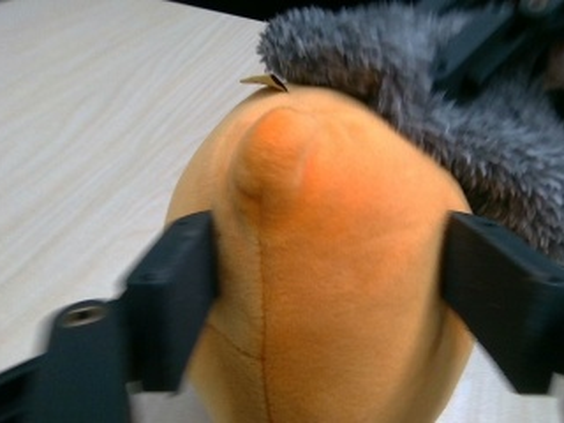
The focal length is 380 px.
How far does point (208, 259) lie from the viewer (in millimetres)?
88

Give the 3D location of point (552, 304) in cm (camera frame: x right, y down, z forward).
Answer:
(4.7, 1.6, 6.4)

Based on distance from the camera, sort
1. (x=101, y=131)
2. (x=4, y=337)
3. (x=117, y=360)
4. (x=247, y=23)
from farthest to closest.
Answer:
(x=247, y=23)
(x=101, y=131)
(x=4, y=337)
(x=117, y=360)

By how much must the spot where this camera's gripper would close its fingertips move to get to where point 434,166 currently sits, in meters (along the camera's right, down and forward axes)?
(0.033, -0.021, 0.003)

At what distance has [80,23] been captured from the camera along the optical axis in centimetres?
42.4

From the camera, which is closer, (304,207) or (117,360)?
(117,360)

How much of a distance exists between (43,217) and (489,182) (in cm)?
23.6

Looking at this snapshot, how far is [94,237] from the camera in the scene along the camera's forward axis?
0.733ft

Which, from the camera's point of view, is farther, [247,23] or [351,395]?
[247,23]

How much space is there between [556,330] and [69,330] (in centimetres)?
8.3

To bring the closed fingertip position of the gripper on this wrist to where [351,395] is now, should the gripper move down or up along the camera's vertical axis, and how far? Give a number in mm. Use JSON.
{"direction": "down", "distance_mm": 33}

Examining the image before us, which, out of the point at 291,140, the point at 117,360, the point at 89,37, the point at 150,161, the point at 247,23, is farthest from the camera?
the point at 247,23

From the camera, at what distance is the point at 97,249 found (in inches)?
8.54

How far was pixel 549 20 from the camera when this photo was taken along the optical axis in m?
0.11

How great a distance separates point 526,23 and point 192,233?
115 millimetres

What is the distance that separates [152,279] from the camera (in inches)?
2.63

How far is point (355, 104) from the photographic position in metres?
0.12

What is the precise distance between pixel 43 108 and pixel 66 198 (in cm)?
11.3

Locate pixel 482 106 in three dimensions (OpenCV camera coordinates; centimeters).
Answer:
(6.4, -3.3, 11.9)

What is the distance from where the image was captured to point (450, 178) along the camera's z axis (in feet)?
0.39

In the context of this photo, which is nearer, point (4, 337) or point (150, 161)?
point (4, 337)

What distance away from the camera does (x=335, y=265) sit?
84 millimetres

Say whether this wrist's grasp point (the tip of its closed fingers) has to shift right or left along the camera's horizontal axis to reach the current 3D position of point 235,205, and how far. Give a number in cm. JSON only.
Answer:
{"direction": "left", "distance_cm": 2.4}

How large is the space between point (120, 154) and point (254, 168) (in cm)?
22.4

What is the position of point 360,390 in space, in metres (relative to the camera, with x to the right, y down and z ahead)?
(0.017, 0.040, 0.084)

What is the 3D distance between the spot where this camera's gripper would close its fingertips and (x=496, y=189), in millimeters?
55

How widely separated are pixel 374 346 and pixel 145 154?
9.30 inches
